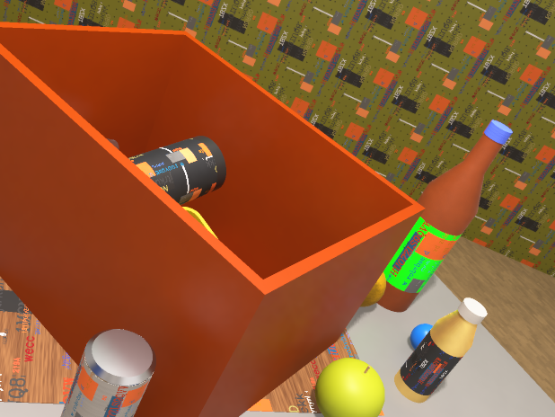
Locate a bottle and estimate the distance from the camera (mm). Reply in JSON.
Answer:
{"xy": [441, 221], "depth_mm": 792}

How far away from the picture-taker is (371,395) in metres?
0.613

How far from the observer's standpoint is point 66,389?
1.797 feet

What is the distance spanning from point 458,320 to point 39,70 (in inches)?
21.43

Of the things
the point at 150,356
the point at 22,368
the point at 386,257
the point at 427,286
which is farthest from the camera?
the point at 427,286

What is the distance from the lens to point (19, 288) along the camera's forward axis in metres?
0.607

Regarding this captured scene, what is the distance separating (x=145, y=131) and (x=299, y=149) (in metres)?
0.254

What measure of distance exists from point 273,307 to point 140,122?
465mm

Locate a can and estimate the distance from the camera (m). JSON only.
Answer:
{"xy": [101, 404], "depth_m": 0.428}

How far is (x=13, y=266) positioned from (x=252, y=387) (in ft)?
0.888

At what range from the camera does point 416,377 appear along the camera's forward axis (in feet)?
2.351

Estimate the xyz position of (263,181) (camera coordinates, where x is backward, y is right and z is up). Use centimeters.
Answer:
(-76.3, -1.8, 3.5)

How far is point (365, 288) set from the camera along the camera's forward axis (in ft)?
2.246

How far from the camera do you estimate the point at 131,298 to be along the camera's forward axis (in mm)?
505

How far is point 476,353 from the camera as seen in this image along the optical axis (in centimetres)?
87.3

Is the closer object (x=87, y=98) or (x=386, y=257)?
(x=386, y=257)

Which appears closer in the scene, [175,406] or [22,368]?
[175,406]

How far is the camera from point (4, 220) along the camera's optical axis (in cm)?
59.5

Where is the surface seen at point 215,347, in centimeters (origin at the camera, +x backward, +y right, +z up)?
(-45.7, -4.7, -10.7)
